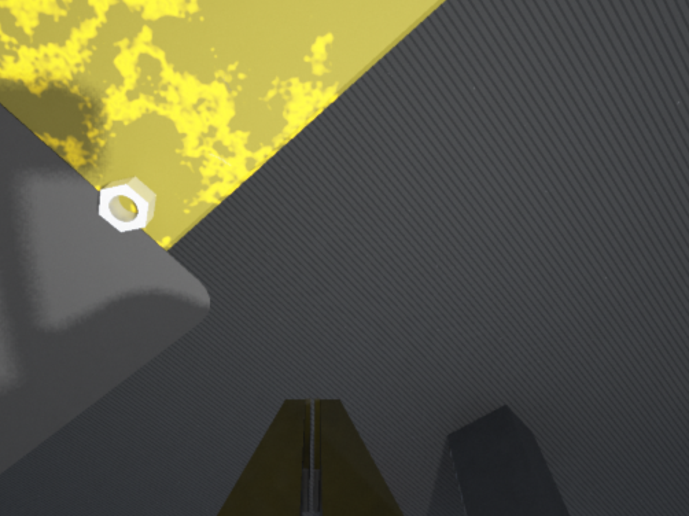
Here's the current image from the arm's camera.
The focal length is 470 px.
gripper lateral delta to the nut	left 8.3 cm
the surface at (158,78) left/right from fingers	left 5.9 cm
the surface at (323,34) gripper-relative location	right 0.4 cm, up 9.8 cm, forward 8.9 cm
finger-to-surface at (98,319) gap	14.9 cm
